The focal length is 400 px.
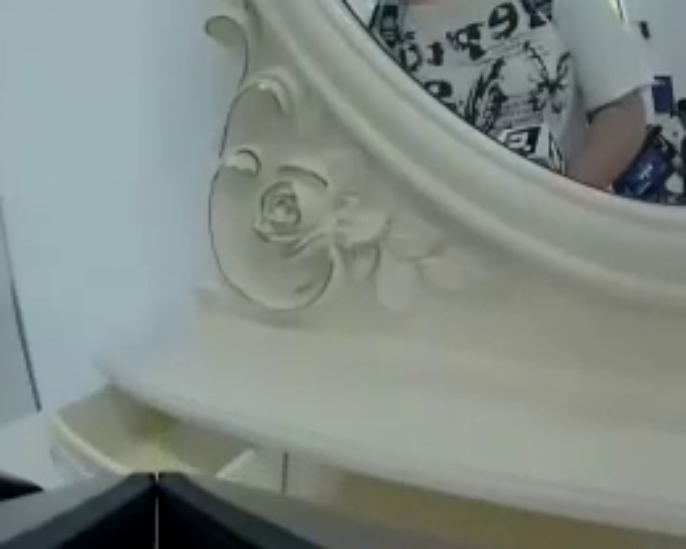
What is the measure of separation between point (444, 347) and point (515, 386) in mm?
51

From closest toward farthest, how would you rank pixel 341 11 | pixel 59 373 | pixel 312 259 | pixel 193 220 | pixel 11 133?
pixel 341 11 < pixel 312 259 < pixel 193 220 < pixel 11 133 < pixel 59 373

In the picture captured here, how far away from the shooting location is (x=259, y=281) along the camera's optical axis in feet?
1.07

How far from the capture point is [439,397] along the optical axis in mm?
247

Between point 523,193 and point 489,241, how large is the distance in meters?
0.04

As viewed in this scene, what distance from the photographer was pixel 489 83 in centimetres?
25.3

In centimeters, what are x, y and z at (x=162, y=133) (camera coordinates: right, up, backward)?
(-18.7, 15.9, -39.4)

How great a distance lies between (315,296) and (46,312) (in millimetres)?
623

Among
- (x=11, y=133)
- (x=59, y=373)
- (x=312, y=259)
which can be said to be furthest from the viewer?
(x=59, y=373)

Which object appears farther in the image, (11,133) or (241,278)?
(11,133)

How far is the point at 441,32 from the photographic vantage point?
257 millimetres

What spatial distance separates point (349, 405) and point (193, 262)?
0.854ft

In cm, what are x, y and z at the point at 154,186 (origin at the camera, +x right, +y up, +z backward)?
(-20.9, 10.5, -42.0)

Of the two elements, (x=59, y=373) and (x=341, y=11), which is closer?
(x=341, y=11)

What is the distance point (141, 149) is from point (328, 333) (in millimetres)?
306

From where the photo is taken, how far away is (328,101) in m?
0.26

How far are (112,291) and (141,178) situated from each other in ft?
0.61

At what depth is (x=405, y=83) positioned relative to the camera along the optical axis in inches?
9.65

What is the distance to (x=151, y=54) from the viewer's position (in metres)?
0.36

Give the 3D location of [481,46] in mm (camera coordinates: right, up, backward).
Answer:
(96, 139, -251)

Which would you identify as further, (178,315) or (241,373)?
(178,315)

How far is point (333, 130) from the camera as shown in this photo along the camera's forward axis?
0.28 metres

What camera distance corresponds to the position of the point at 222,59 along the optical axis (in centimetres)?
29.7
